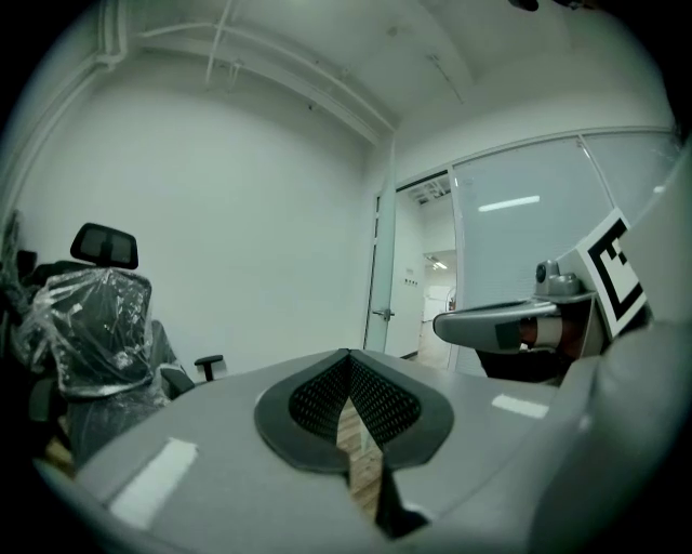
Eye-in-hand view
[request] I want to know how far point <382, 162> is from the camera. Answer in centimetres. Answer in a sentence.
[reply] Point <382, 162> lies at roughly 185.4 centimetres from the camera.
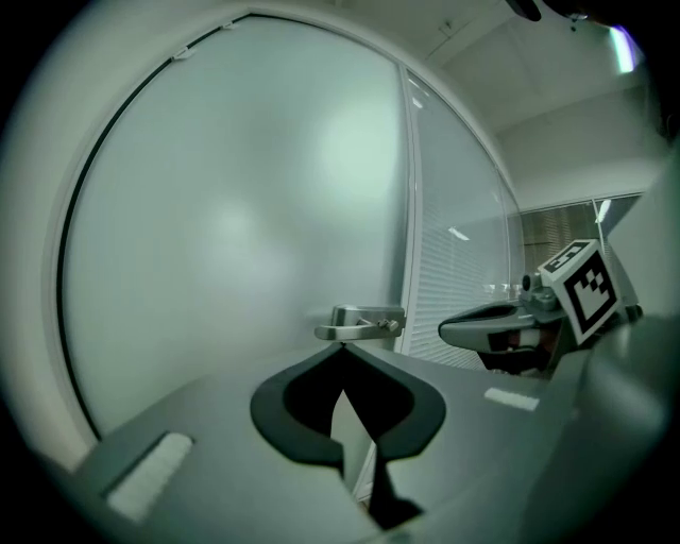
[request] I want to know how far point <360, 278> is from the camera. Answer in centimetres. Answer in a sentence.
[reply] Point <360, 278> lies at roughly 37.0 centimetres from the camera.
